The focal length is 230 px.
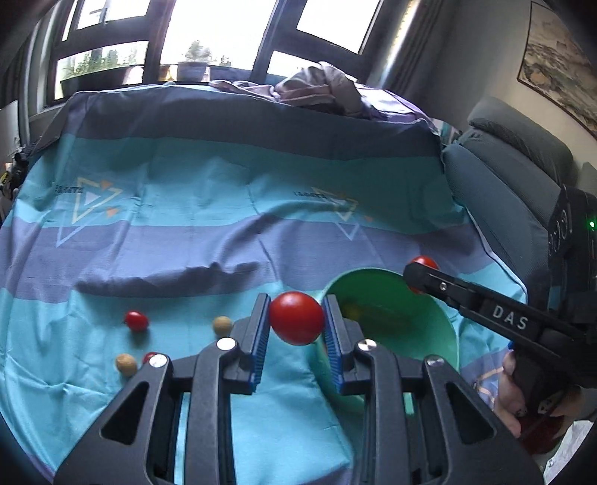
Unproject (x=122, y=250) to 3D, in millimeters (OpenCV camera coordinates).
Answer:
(-270, 10, 273)

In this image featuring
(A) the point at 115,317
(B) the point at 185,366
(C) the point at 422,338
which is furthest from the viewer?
(C) the point at 422,338

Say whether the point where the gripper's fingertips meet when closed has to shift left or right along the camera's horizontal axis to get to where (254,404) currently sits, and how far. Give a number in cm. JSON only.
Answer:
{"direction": "left", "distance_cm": 4.8}

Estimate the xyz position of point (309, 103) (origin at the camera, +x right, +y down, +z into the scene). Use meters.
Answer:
(0.028, -0.385, 0.540)

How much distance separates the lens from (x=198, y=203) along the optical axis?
418mm

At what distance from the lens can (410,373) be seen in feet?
0.208

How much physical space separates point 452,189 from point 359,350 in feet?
2.698

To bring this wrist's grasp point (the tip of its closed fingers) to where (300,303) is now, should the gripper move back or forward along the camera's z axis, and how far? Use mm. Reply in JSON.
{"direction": "back", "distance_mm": 22}

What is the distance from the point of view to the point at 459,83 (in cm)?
81.3

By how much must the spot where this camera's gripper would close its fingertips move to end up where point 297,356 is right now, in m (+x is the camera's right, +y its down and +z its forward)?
(-0.002, 0.089, 0.100)

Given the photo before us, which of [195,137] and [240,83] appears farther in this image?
[240,83]

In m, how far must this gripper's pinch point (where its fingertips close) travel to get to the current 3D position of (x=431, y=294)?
0.089

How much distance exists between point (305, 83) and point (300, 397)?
698 millimetres

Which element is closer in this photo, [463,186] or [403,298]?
[403,298]

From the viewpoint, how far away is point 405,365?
6.7 cm

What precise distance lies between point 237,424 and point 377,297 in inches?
10.12

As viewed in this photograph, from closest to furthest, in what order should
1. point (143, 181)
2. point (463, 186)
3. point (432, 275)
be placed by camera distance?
point (432, 275), point (143, 181), point (463, 186)

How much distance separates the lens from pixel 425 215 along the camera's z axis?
2.025 ft

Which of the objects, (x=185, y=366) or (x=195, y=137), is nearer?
(x=185, y=366)

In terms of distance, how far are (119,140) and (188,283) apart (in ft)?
1.375

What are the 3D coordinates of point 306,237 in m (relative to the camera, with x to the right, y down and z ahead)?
(0.013, -0.014, 0.434)

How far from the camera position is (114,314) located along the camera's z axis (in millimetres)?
208

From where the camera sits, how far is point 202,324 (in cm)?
25.7

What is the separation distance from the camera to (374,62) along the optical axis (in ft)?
3.451

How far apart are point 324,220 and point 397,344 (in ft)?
0.969

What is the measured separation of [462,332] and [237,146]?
2.224 feet

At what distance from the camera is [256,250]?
1.140ft
